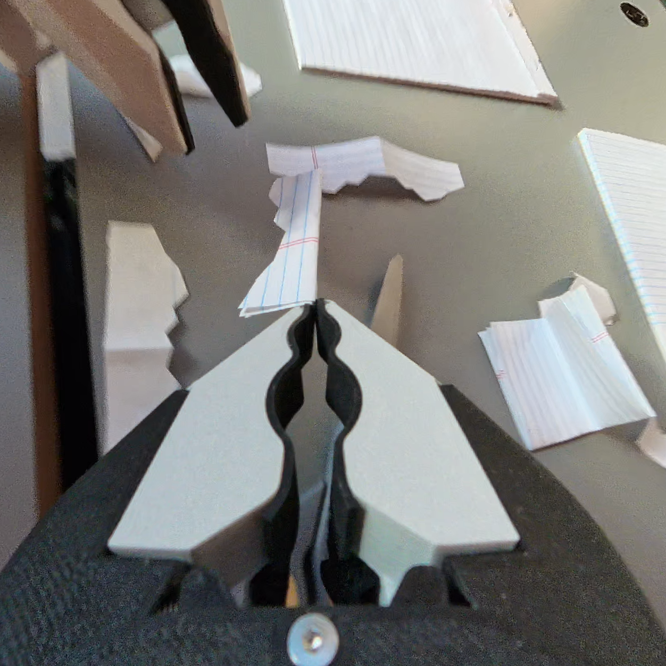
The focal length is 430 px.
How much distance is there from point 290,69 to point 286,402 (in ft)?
0.79

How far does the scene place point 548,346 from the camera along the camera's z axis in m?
0.24

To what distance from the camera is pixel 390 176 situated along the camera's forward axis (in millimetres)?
256

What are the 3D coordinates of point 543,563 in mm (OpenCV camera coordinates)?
(30, 33, 62)

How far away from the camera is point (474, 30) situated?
1.117 feet

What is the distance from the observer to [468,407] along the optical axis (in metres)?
0.09

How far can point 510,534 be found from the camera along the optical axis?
66 millimetres

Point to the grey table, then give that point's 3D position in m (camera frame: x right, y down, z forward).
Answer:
(500, 231), at (0.102, -0.061, 0.267)

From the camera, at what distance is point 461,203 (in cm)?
26.5

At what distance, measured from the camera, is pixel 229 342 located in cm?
18.6

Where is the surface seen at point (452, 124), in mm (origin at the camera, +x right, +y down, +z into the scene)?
(80, -138, 294)

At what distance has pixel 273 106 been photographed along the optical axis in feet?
0.82

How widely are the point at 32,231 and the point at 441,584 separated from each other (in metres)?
0.20
